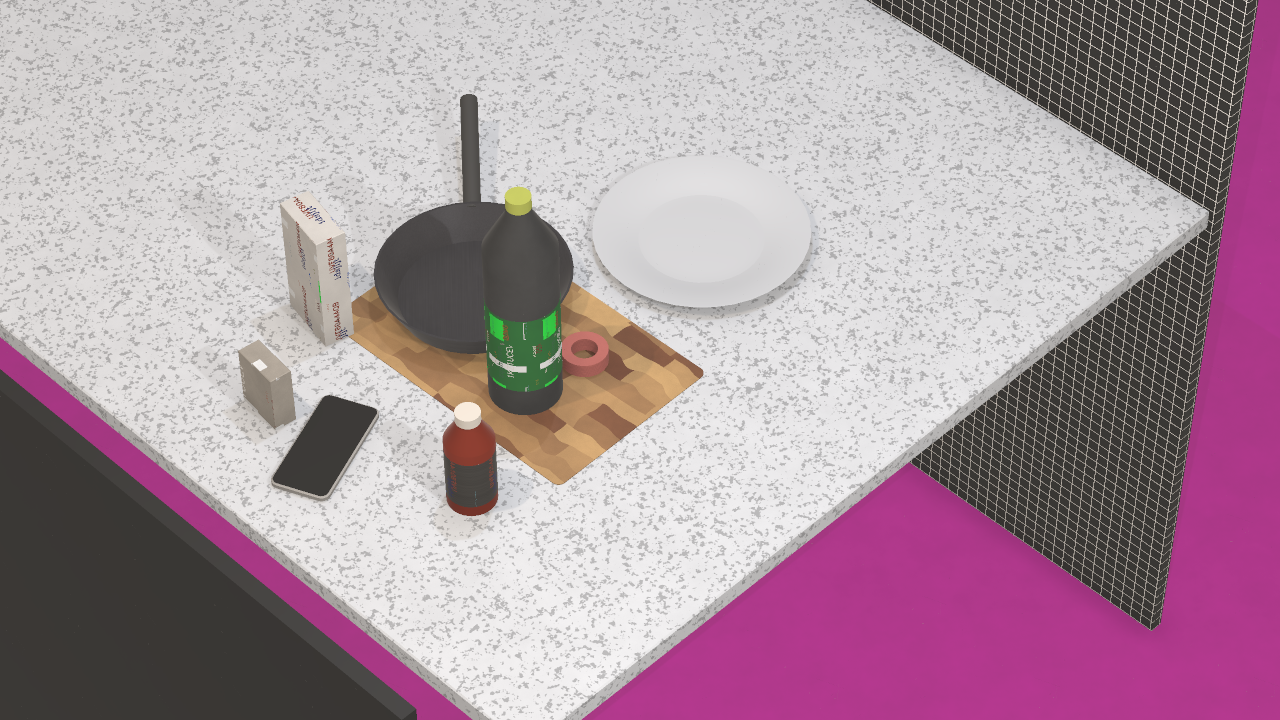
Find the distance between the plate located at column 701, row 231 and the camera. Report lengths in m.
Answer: 4.38m
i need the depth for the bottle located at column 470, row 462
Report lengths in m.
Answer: 4.00m
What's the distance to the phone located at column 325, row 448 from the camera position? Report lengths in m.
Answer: 4.13m
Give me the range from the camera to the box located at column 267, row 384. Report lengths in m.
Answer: 4.11m
